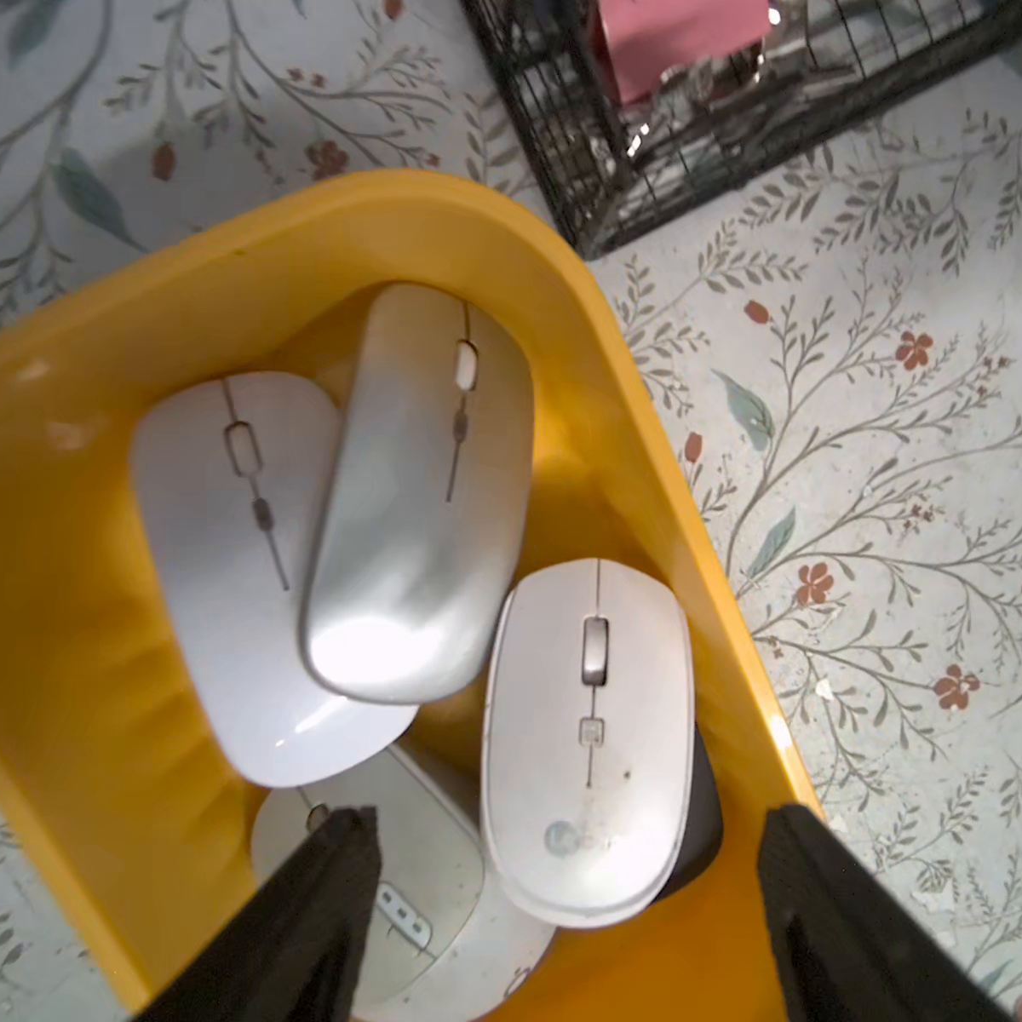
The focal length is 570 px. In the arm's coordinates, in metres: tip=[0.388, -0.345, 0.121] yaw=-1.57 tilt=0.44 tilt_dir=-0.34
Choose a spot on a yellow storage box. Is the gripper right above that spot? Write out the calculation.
Yellow storage box: at (8, 548)
Spot straight below the gripper: (525, 700)
Error right in the image ≈ -0.126 m
Error up in the image ≈ 0.041 m
Image right, in the arm's axes = (cos(yaw), sin(yaw)) = (cos(-1.57), sin(-1.57)) = (0.001, -1.000)
Image up, in the arm's axes = (-sin(yaw), cos(yaw)) = (1.000, 0.001)
Move = error right × image right + error up × image up = -0.126 × (0.001, -1.000) + 0.041 × (1.000, 0.001) = (0.041, 0.126) m
Goal = tip + move = (0.388, -0.345) + (0.041, 0.126) = (0.429, -0.219) m
Distance to move = √(0.041² + 0.126²) = 0.133 m
Lined up (within 0.02 m)? 0.133 ≥ 0.02, so no
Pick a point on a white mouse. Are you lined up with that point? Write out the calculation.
White mouse: at (588, 732)
Spot straight below the gripper: (525, 700)
Error right in the image ≈ 0.016 m
Error up in the image ≈ -0.007 m
Image right, in the arm's axes = (cos(yaw), sin(yaw)) = (cos(-1.57), sin(-1.57)) = (0.001, -1.000)
Image up, in the arm's axes = (-sin(yaw), cos(yaw)) = (1.000, 0.001)
Move = error right × image right + error up × image up = 0.016 × (0.001, -1.000) + (-0.007) × (1.000, 0.001) = (-0.007, -0.016) m
Goal = tip + move = (0.388, -0.345) + (-0.007, -0.016) = (0.381, -0.361) m
Distance to move = √((-0.007)² + (-0.016)²) = 0.017 m
Lined up (within 0.02 m)? 0.017 < 0.02, so yes
